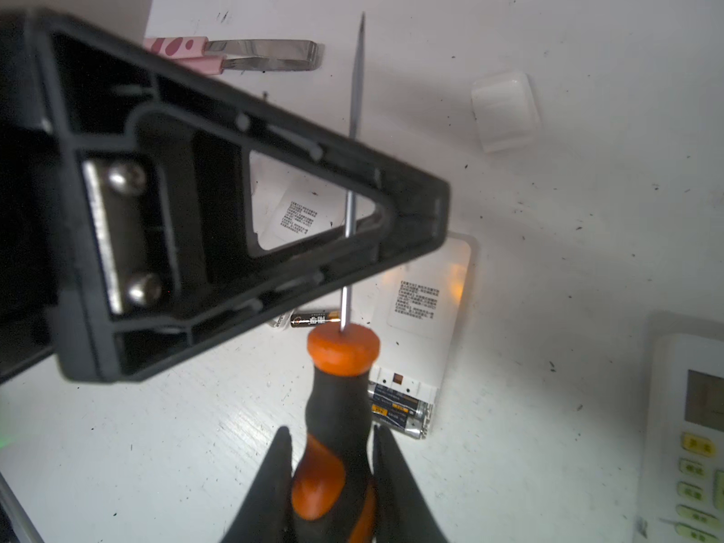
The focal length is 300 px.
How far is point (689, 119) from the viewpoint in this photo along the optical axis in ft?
0.730

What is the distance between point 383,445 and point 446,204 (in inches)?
2.40

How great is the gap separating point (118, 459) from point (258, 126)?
0.315 metres

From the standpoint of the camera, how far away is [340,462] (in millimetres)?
75

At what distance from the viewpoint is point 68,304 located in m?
0.056

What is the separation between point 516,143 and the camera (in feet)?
0.778

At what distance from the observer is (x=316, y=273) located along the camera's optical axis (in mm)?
71

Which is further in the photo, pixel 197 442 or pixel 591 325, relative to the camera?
pixel 197 442

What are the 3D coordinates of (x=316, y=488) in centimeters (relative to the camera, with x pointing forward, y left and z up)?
(7.1, 1.1, -4.7)

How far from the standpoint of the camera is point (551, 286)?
0.706 ft

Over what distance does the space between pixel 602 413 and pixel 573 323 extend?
1.97 inches

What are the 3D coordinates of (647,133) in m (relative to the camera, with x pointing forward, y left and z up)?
(0.225, -0.192, 0.088)

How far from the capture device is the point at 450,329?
0.675ft

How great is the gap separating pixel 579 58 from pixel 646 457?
0.253 m

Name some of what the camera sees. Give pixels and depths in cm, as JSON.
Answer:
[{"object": "face-down remote", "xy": [422, 301], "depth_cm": 21.0}, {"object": "screwdriver", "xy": [340, 347], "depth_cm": 7.9}]

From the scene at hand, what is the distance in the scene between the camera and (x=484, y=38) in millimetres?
262

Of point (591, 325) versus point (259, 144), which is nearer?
point (259, 144)

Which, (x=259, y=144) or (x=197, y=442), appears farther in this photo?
(x=197, y=442)
